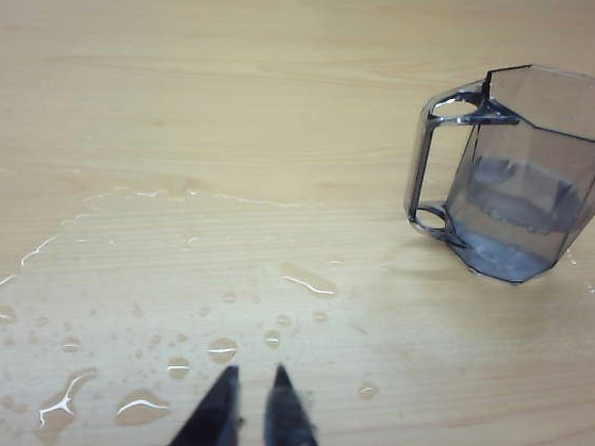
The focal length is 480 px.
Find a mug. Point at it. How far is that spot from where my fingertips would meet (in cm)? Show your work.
Where the fingertips would meet: pixel (256, 385), depth ≈ 9.5 cm
Mug: pixel (534, 180), depth ≈ 24.0 cm
Ahead = object depth − fingertip depth = 24.0 − 9.5 = 14.5 cm
Right of the fingertips ≈ 12.3 cm
Down from the fingertips ≈ -4.4 cm
Straight-line distance = √(ahead² + right² + down²) = √(14.5² + 12.3² + (-4.4)²) = 19.5 cm
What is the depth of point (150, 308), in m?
0.25
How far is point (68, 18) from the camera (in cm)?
54.9
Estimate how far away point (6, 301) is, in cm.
24.7
